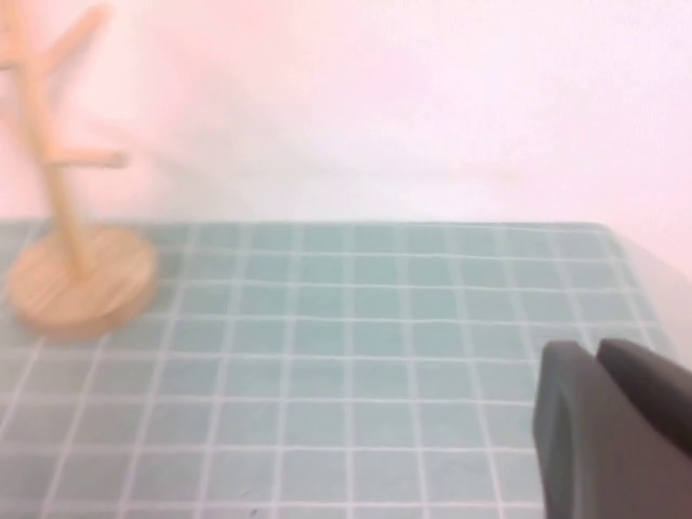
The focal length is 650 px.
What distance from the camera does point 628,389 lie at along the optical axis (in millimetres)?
86

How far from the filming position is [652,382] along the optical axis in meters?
0.089
